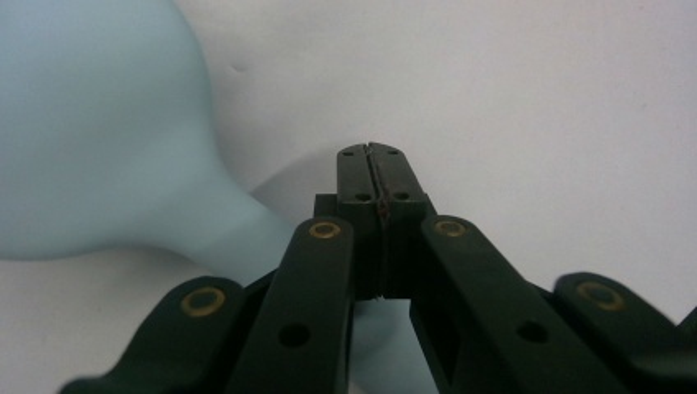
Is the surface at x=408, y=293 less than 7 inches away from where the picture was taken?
Yep.

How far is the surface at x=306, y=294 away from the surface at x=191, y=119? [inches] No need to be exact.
3 inches.

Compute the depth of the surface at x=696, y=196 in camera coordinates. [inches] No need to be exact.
5 inches.

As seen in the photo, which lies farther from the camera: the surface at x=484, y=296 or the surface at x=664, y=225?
The surface at x=664, y=225.

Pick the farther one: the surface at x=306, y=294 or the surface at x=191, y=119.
The surface at x=191, y=119.

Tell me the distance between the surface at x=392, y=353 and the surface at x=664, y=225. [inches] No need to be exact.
5 inches.

